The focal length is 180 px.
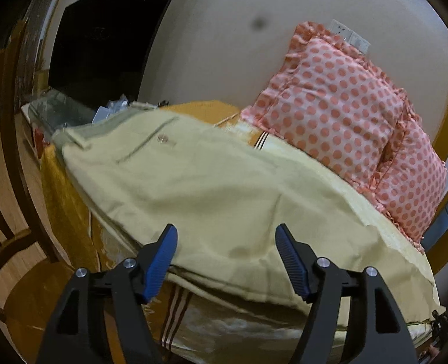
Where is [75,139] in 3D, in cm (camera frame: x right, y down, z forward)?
(-15.6, -4.5, 13.7)

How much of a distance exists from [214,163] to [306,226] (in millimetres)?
123

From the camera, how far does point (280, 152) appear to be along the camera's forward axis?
38.5 cm

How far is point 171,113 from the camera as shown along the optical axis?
0.246 meters

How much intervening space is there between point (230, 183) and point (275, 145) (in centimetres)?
28.1

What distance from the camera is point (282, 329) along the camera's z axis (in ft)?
0.322

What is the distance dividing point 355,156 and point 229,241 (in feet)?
1.660

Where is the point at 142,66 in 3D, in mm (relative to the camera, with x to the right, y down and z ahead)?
(-294, -419, 502)

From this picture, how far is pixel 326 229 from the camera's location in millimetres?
188

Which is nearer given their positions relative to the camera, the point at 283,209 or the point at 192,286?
the point at 192,286

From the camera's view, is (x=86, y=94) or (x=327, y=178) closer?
(x=327, y=178)

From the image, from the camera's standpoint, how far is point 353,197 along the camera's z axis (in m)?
0.380

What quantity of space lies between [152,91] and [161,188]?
0.774 metres

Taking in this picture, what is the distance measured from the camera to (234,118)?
1.517 ft

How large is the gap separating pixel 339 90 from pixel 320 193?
382 millimetres

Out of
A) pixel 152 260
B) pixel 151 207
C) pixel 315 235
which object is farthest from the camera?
pixel 315 235

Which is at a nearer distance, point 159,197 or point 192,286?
point 192,286

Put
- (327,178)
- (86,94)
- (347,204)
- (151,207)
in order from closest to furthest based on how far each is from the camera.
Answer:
1. (151,207)
2. (347,204)
3. (327,178)
4. (86,94)

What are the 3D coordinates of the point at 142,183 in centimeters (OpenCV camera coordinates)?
(-6.7, 0.1, 13.7)

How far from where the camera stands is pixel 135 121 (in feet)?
0.698

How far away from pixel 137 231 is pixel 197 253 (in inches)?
1.67

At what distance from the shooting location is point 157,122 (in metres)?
0.221

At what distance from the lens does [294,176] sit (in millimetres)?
250
